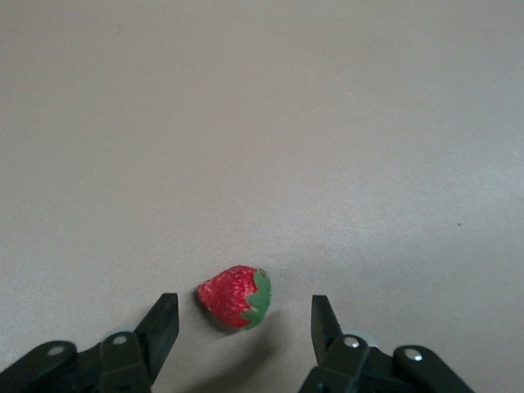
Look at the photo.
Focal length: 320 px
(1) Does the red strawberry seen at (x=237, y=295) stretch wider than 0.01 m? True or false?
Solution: true
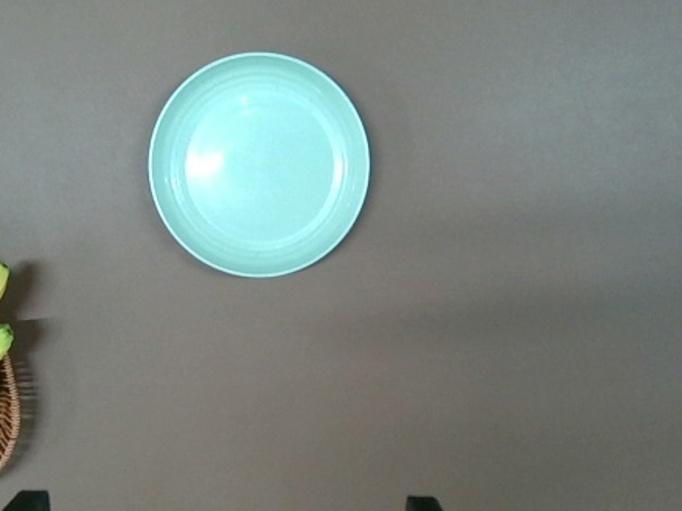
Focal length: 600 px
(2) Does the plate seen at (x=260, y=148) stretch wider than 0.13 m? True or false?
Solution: true
